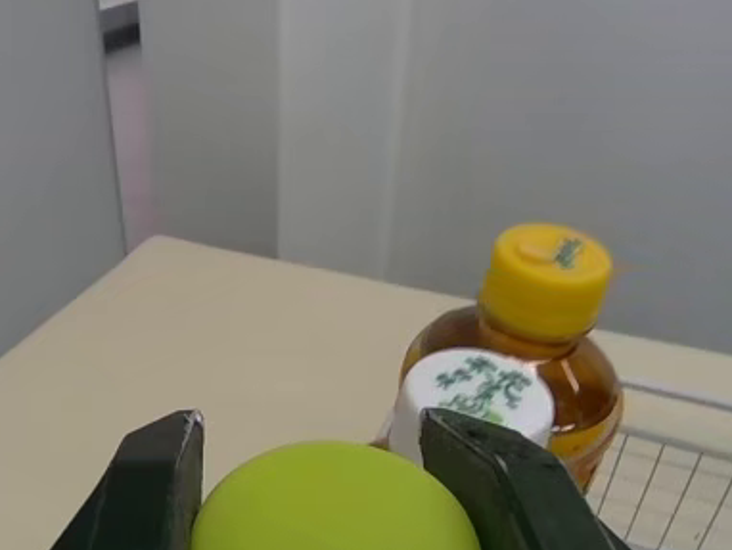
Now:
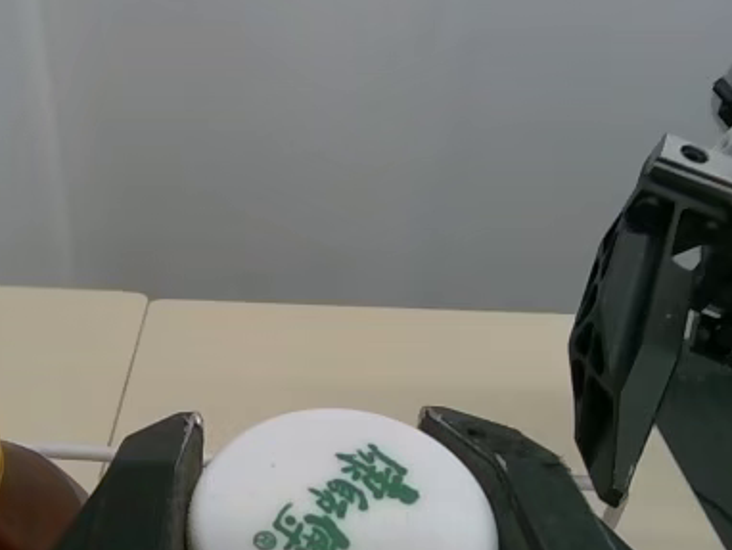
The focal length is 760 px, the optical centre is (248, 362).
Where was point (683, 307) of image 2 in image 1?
out of view
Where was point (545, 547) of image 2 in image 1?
on the gripper
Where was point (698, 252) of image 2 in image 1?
out of view
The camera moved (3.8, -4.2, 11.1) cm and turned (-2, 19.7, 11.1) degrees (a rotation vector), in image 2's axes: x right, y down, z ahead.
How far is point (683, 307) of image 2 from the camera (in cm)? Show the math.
In image 1: out of view, so can't triangulate
Depth ≈ 14.3 cm
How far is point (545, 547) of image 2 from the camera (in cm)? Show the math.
In image 1: it moves with the camera, so can't triangulate
Depth ≈ 6.7 cm
